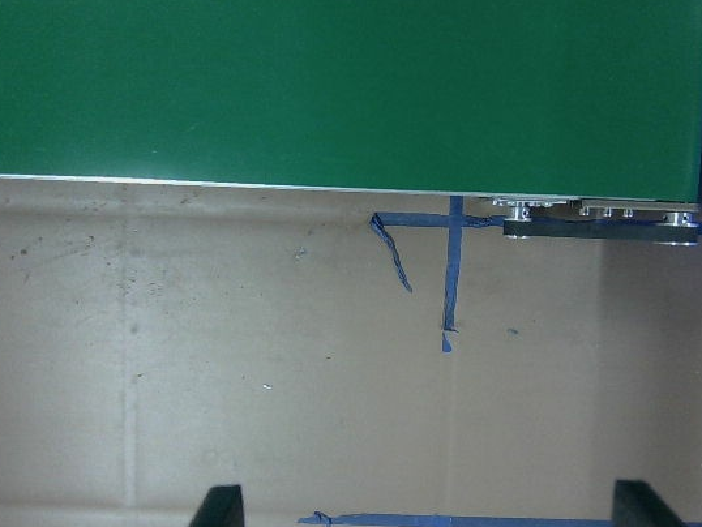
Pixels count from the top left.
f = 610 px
**Question:** Could you figure out which of pixel 384,225 and pixel 354,115 is farther away?
**Answer:** Pixel 384,225

**Question:** how much further back is pixel 111,367 compared to pixel 449,3
No need to be exact. Say it as you would aloud.
**Answer:** Ten centimetres

**Question:** Which sits further from the lens, pixel 654,127 or pixel 371,204?
**Answer:** Pixel 371,204

